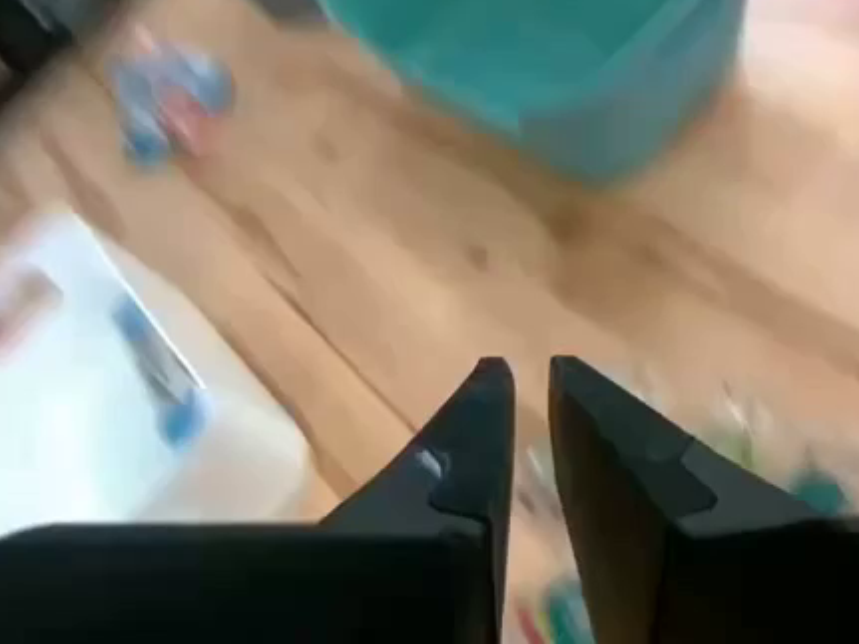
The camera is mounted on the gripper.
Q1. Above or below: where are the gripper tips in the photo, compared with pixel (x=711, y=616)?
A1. above

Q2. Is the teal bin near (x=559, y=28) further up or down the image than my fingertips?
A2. up

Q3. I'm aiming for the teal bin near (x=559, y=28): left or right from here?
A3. right

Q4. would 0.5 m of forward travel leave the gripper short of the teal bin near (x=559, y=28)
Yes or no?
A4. no

